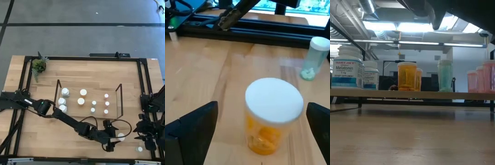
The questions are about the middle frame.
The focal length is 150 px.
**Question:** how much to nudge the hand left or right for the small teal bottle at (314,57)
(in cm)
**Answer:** Laterally, the small teal bottle at (314,57) lies away from the gripper tips by 8.0 cm right.

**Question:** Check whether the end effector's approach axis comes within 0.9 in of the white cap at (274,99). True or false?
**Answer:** true

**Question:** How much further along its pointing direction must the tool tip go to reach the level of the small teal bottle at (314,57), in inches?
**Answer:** Along the gripper's pointing direction, the small teal bottle at (314,57) lies ahead of the fingertips by 4.3 in.

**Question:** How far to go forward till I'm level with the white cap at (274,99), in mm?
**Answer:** The forward distance from the fingertips along the gripper's axis to the white cap at (274,99) is 7 mm.

